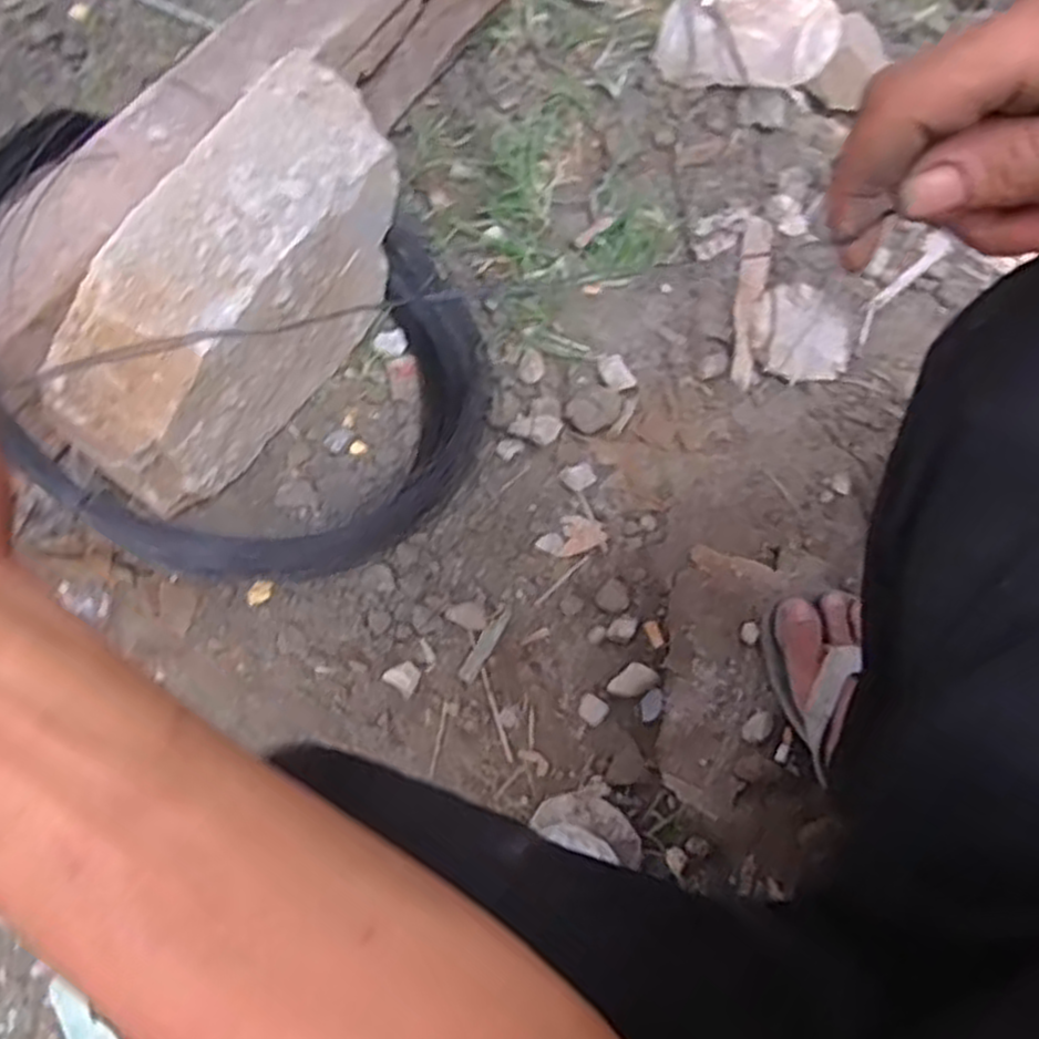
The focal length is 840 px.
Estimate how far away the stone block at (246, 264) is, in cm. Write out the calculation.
Edge pixels: (377, 127), (82, 453)
Real size: about 31.5 cm
Size in the image = sqrt((377 - 82)^2 + (453 - 127)^2) = 440 px
Depth = focal length * real size / size in the image = 840 * 31.5 / 440 = 60.1 cm
